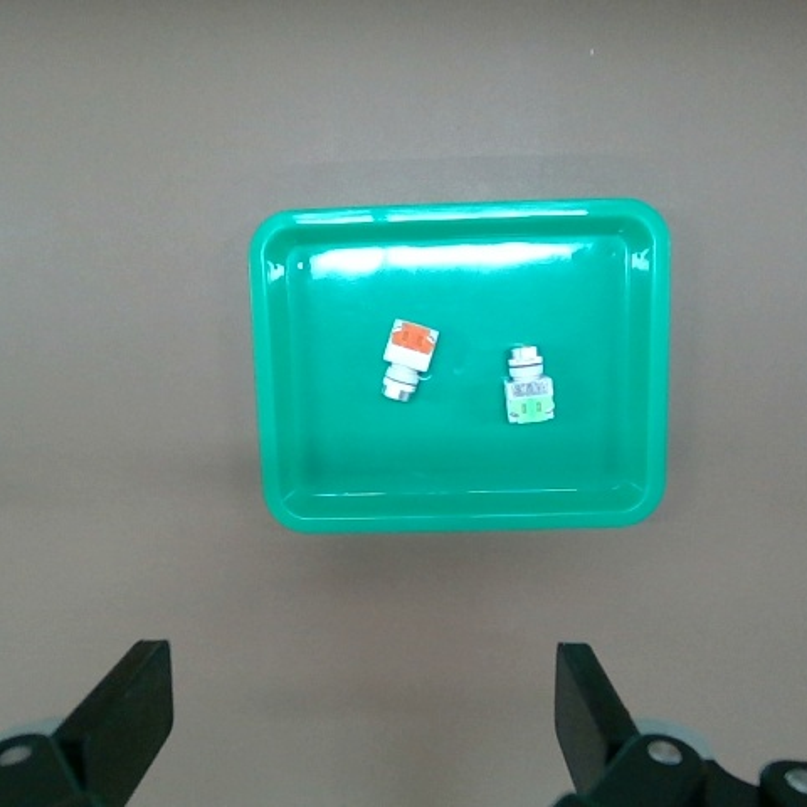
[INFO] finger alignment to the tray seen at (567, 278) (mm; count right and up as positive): 142, 139
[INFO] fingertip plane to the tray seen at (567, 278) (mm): 389
